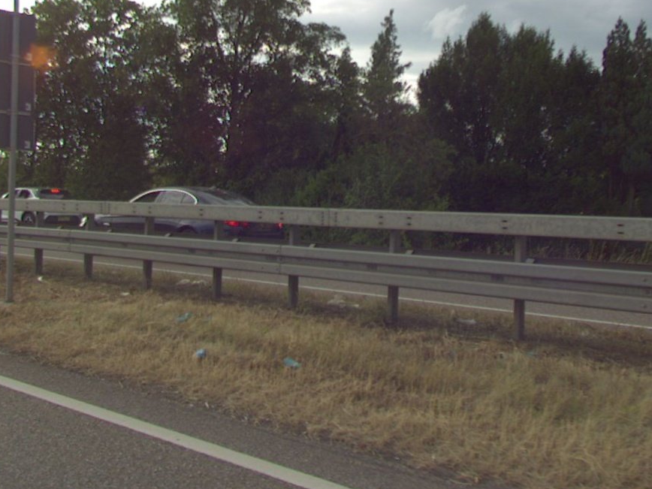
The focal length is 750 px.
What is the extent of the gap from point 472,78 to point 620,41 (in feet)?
16.5

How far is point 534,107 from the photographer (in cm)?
2545

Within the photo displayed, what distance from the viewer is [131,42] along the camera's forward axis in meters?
30.8

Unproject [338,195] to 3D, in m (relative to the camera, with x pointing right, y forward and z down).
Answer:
(0.38, 23.47, -1.48)

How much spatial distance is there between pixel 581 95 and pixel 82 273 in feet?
64.3

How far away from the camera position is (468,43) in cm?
2721

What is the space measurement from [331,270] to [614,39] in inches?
849

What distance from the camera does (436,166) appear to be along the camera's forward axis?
874 inches

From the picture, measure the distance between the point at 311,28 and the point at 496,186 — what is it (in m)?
8.66

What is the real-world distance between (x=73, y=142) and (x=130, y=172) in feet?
11.1

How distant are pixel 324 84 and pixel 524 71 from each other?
6947 mm

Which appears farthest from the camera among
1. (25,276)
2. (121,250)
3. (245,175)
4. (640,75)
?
(245,175)

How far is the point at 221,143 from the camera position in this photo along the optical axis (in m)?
28.7

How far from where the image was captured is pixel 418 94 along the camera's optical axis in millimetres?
28264

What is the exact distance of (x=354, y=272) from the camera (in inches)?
298

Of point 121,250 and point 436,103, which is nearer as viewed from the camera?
point 121,250

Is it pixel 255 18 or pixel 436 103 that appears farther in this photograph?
pixel 436 103

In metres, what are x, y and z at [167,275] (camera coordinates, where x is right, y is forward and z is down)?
(-2.41, 11.34, 0.45)

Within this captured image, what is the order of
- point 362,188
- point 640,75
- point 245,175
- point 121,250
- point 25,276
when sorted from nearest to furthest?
point 121,250 < point 25,276 < point 362,188 < point 640,75 < point 245,175

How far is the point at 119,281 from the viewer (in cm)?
1107

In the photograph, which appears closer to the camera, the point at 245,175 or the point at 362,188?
the point at 362,188

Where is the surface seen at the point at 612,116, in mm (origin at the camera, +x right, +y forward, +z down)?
(9402, 24761, -4078)

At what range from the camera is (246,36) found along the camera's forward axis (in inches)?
998
